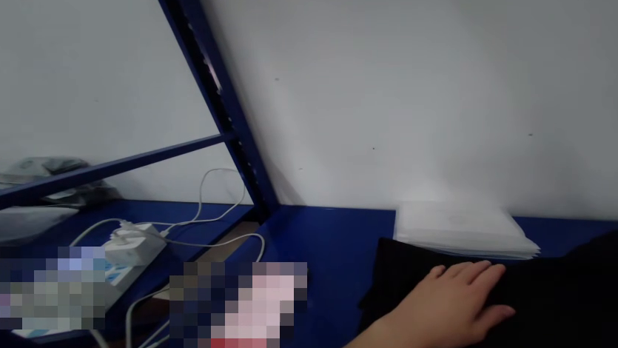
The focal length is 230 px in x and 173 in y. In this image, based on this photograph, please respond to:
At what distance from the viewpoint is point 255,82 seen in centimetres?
41.8

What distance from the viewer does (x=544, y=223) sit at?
1.027ft

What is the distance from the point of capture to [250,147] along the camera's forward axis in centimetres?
48.7

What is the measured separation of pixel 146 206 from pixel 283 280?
62.6 centimetres

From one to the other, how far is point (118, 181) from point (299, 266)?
649 millimetres

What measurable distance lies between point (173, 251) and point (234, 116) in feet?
1.163

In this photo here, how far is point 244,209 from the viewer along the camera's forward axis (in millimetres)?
560

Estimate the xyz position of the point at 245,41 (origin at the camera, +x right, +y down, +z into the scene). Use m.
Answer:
(-0.093, -0.267, 0.386)

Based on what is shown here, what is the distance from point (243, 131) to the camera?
46.8 cm

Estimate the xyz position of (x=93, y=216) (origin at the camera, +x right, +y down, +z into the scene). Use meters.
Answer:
(-0.635, 0.171, 0.821)

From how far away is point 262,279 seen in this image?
0.344m

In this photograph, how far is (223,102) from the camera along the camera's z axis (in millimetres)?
445

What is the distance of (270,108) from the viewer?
436mm

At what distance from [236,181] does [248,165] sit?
11.7 cm

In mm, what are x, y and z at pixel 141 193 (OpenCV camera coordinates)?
(-451, 73, 730)

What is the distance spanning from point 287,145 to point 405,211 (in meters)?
0.285

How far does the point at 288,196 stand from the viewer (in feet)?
1.800

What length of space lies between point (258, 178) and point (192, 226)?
20.3 cm
